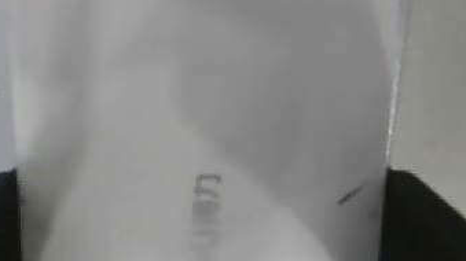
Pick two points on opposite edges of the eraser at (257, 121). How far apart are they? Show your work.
True size ≈ 5.9 cm
Endpoints: (15, 121), (391, 121)
Apparent size = 391 - 15 = 376 px
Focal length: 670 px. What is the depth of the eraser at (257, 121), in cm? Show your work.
Distance = focal length * true size / apparent size = 670 * 5.9 / 376 = 10.5 cm
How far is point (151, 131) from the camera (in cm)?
10.6
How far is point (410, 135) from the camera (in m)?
0.157
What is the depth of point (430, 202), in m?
0.102
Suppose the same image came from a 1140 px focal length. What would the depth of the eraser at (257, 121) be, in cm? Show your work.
Distance = focal length * true size / apparent size = 1140 * 5.9 / 376 = 17.9 cm
